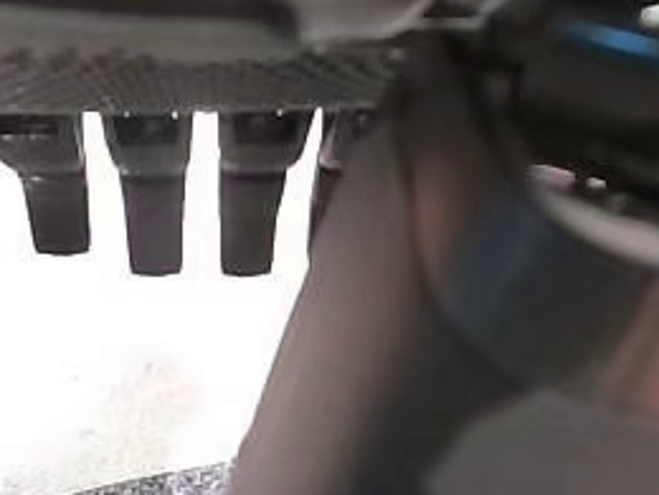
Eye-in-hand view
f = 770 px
Prompt: Which is closer to where the photo was taken from, the point at (300, 303) or the point at (166, 318)?
Response: the point at (300, 303)

Prompt: Check whether the distance from the camera to the point at (117, 422) is below 40 cm. Answer yes or no.
Response: no

Prompt: From the camera's viewpoint, is the point at (64, 72) closer in than the point at (143, 409)? Answer yes or no.
Response: yes

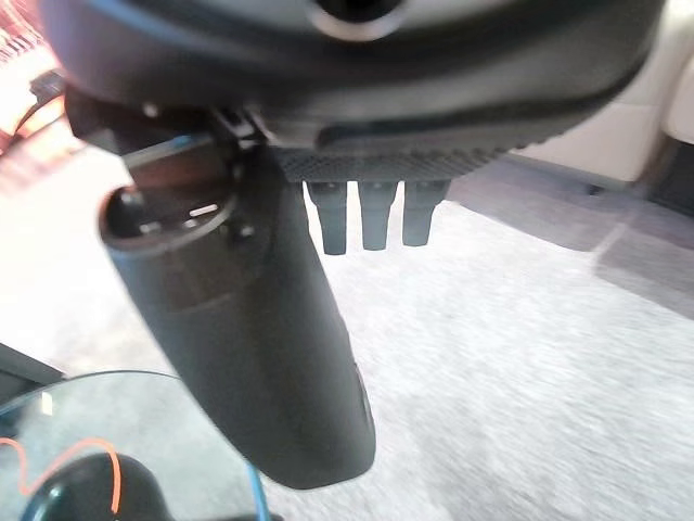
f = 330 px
Prompt: Which is closer to where the photo was taken from, the point at (361, 170) or the point at (384, 272)?
Response: the point at (361, 170)

Prompt: Check whether the distance from the camera to the point at (606, 274) is below 100 cm. Answer yes or no.
Response: yes

Prompt: From the camera's viewpoint, is the point at (97, 360) closer in than the point at (394, 385)? Answer yes or no.
Response: no

